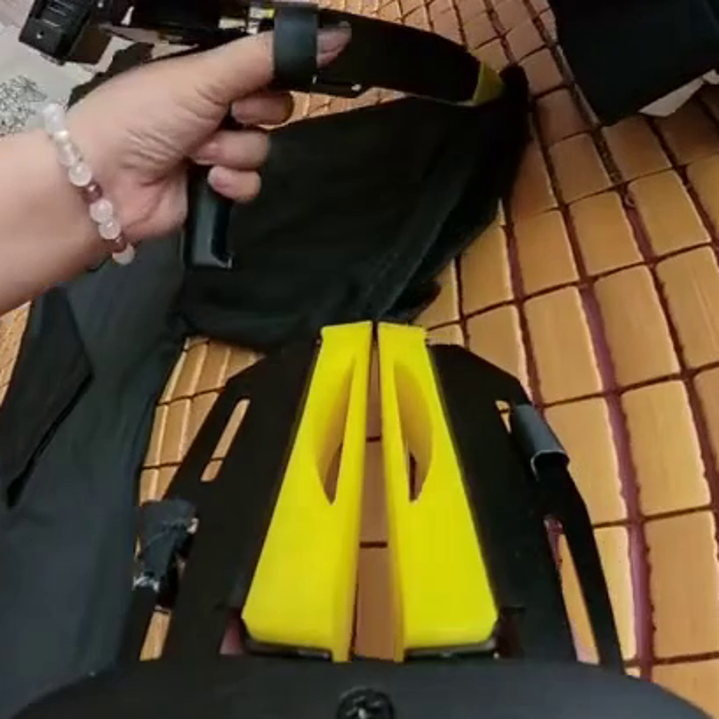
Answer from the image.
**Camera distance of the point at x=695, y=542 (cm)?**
10.5 centimeters

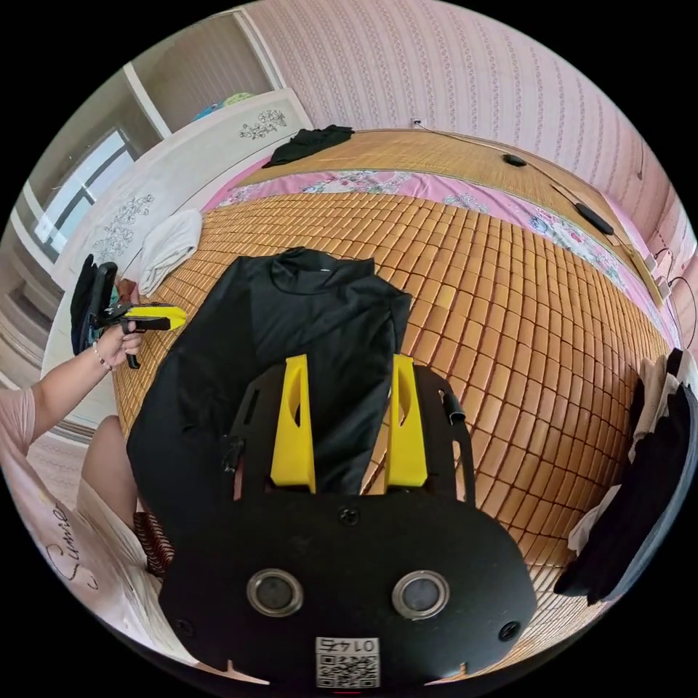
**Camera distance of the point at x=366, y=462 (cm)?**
18.2 centimeters

